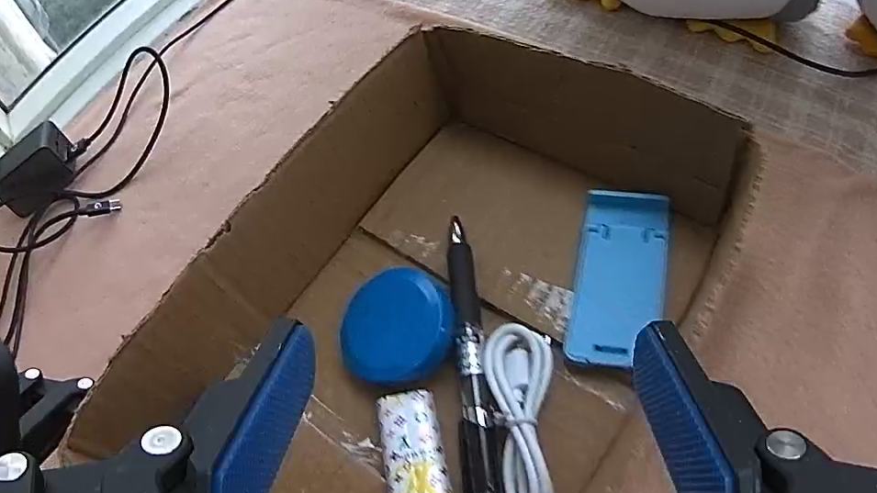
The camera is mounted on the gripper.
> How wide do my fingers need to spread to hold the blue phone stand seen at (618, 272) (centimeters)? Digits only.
3.9
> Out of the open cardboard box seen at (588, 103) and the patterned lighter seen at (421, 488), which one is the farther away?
open cardboard box
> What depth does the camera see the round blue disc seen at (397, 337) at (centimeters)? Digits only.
22.1
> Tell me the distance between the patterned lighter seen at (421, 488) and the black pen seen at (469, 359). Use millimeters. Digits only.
54
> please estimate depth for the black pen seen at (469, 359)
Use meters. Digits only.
0.211
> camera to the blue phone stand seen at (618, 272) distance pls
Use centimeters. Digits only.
22.6
